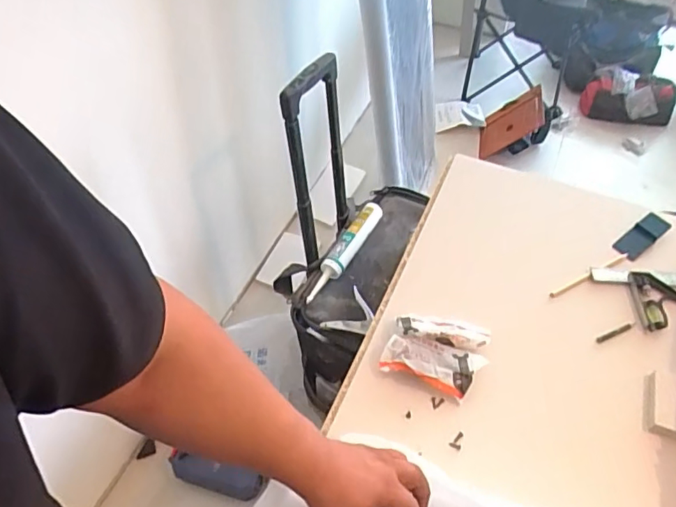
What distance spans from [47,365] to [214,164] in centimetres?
120.7

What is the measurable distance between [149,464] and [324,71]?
1054 mm

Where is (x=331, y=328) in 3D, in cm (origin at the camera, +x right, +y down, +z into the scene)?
(-1.5, 16.3, 115.6)

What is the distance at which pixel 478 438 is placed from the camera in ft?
2.218

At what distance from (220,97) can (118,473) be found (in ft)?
3.176

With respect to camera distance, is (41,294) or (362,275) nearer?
(41,294)

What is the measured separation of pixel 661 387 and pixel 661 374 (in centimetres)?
2.1

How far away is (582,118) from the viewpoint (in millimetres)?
2654

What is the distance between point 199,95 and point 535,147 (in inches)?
76.54

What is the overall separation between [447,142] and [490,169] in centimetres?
145.6

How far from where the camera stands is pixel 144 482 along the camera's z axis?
135.0 centimetres

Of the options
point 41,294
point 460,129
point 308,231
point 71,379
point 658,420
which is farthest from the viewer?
point 460,129

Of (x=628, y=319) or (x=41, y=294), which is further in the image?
(x=628, y=319)

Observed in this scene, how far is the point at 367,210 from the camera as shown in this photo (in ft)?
4.416

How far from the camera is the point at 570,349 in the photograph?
766 mm

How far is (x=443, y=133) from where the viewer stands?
2.397 meters

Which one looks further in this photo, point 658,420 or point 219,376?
point 658,420

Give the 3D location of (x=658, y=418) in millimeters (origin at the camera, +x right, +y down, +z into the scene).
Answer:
(420, 216, 696)

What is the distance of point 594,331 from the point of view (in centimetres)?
79.0

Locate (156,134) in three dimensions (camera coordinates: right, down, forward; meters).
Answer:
(-0.412, -0.270, 1.221)

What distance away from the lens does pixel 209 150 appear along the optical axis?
1.360 m

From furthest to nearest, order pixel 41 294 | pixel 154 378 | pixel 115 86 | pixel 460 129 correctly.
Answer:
1. pixel 460 129
2. pixel 115 86
3. pixel 154 378
4. pixel 41 294

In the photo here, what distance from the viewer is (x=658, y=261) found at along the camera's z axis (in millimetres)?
902
